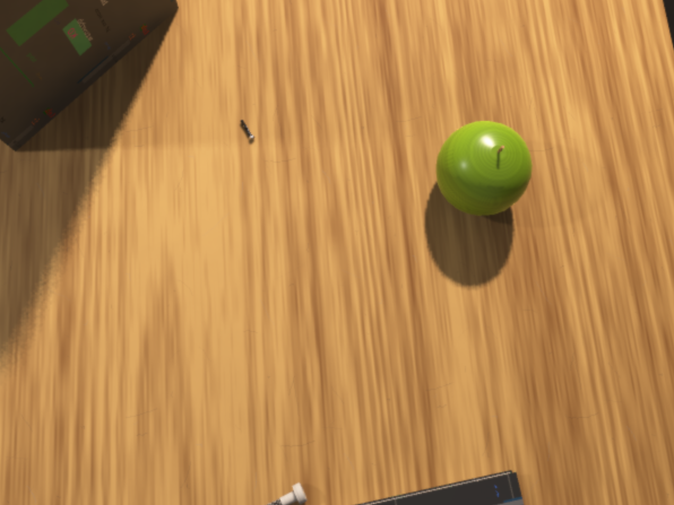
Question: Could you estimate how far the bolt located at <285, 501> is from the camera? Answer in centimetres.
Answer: 43.3

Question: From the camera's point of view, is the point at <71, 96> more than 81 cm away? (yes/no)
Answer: no

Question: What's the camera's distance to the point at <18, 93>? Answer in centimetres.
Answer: 44.3

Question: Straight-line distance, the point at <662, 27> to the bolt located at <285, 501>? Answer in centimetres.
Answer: 58.1

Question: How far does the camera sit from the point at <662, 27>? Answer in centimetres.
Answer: 56.7

